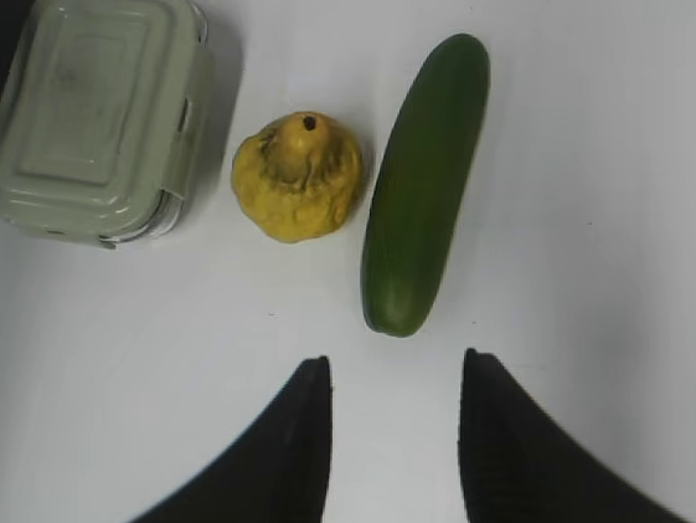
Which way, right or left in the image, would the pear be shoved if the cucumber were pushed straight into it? left
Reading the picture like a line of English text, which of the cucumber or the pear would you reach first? the pear
